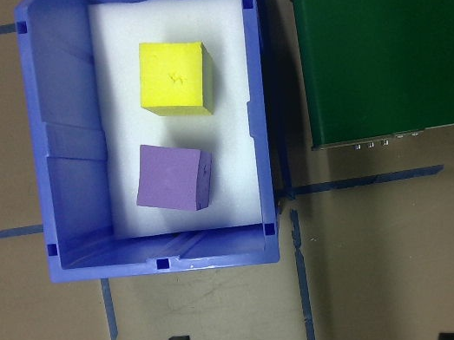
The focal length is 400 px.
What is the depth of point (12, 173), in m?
0.488
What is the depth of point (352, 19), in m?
0.398
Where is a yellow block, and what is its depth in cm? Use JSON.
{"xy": [174, 77], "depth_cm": 38.3}
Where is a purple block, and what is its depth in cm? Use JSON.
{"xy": [173, 176], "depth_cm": 39.3}
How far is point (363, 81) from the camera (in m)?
0.403
